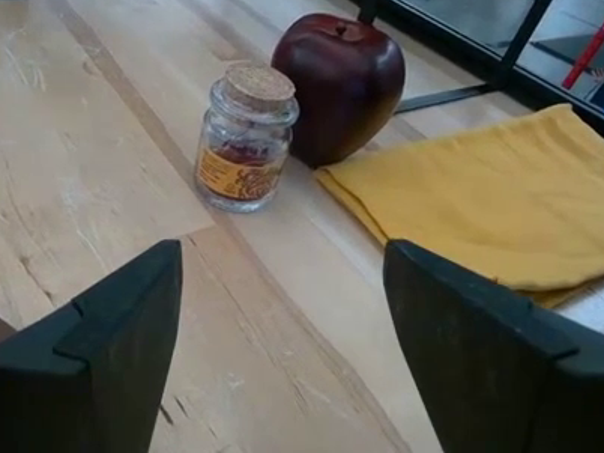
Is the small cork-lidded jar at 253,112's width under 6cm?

Yes

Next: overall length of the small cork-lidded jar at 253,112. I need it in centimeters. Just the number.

6.6

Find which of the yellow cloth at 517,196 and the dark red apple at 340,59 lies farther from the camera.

yellow cloth

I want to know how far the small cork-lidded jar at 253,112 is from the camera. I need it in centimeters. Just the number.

20.2

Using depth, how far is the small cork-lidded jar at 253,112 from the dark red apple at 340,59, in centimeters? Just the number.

5.4

